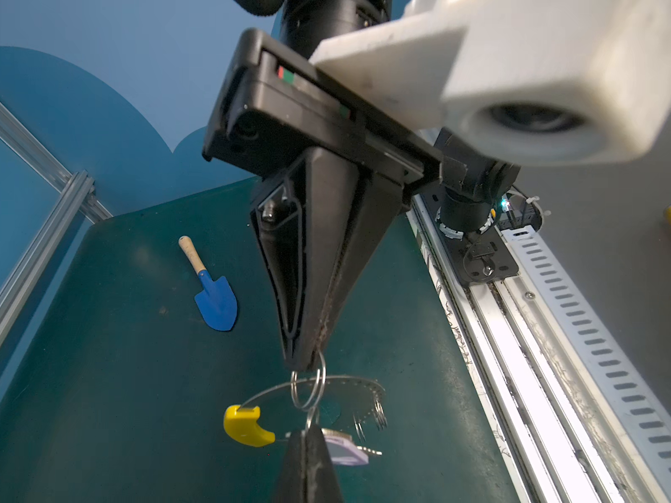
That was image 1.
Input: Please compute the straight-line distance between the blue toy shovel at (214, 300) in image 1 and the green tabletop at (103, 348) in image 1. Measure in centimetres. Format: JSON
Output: {"value_cm": 21}
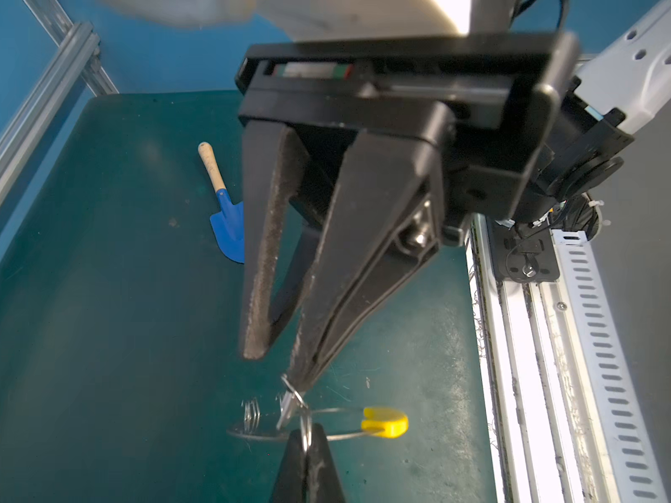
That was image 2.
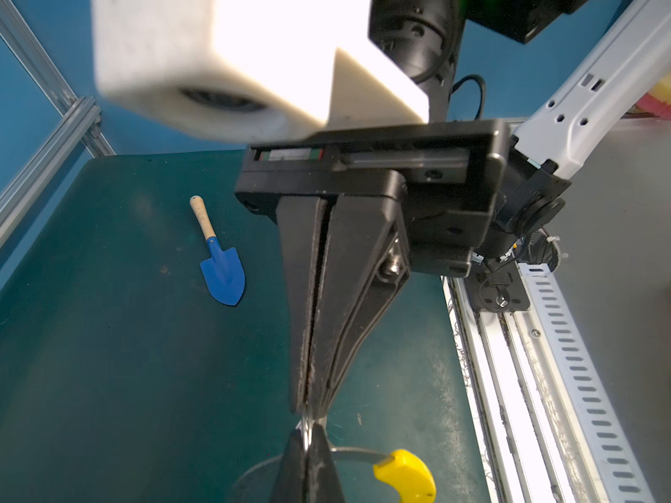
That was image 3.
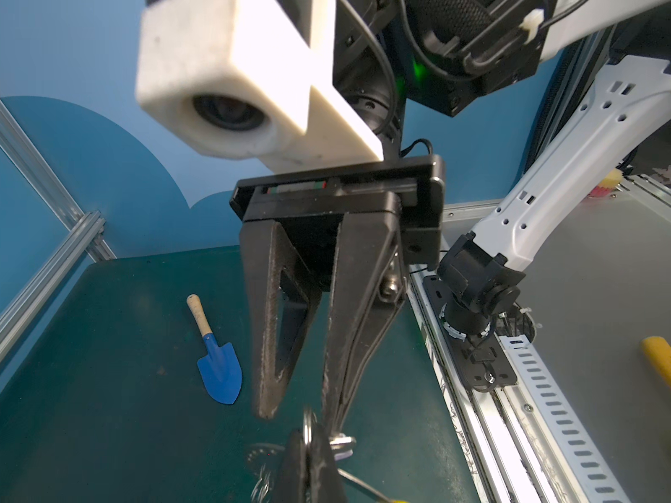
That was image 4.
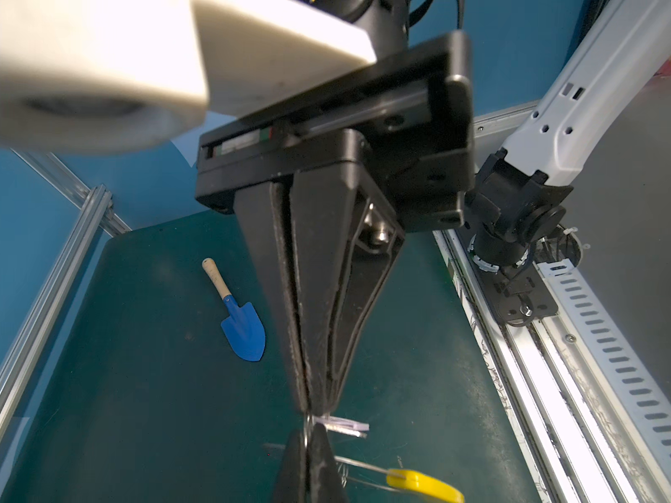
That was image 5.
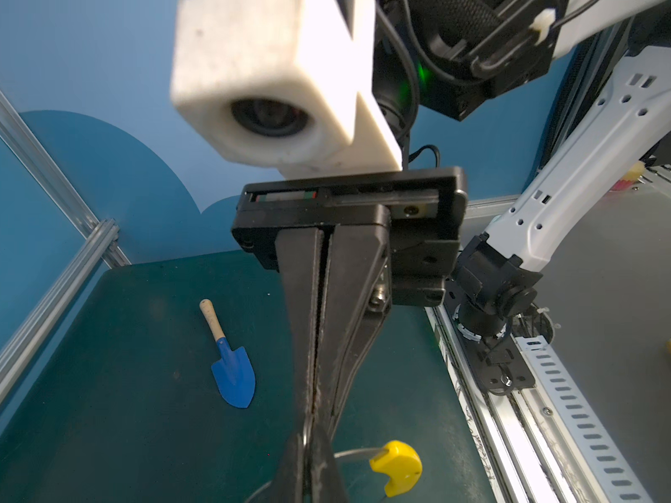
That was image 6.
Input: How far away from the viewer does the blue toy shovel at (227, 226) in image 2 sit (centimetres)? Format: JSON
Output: {"value_cm": 41}
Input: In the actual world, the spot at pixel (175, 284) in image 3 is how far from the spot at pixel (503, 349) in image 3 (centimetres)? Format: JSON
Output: {"value_cm": 46}
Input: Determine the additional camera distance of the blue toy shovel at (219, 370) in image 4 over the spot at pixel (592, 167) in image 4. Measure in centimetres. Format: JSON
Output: {"value_cm": 9}
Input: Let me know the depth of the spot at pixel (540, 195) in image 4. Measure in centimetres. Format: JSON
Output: {"value_cm": 34}
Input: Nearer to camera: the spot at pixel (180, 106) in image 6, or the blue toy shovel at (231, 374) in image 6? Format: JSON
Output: {"value": "spot at pixel (180, 106) in image 6"}
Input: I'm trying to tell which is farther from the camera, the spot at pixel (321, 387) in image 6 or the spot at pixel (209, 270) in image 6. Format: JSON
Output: {"value": "spot at pixel (209, 270) in image 6"}
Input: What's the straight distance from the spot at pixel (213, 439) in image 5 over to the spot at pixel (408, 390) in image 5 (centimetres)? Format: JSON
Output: {"value_cm": 26}
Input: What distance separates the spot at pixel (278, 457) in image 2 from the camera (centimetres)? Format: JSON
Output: {"value_cm": 28}
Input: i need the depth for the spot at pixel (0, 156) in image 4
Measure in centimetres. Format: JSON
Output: {"value_cm": 46}
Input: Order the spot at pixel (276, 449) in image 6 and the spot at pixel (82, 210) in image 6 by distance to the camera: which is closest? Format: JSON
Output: {"value": "spot at pixel (276, 449) in image 6"}
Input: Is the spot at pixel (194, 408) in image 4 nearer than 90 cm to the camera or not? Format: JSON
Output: {"value": true}
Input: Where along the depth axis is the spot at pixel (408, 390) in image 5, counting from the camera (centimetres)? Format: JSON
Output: {"value_cm": 35}
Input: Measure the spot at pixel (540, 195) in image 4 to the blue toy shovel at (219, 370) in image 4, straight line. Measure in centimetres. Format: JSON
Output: {"value_cm": 46}
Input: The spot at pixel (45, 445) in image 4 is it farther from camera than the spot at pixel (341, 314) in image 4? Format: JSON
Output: {"value": true}
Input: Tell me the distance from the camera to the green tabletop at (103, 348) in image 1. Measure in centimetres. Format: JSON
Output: {"value_cm": 41}
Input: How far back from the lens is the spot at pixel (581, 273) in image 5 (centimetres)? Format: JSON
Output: {"value_cm": 41}
